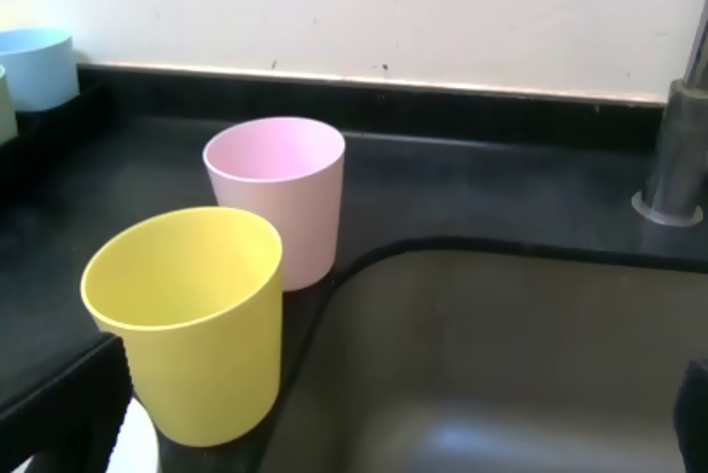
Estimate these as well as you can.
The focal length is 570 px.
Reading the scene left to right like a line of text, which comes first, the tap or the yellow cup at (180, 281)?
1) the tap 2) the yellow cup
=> 2
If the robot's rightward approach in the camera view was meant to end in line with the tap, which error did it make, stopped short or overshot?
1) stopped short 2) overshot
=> 1
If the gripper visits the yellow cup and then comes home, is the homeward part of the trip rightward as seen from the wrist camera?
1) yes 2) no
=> 1
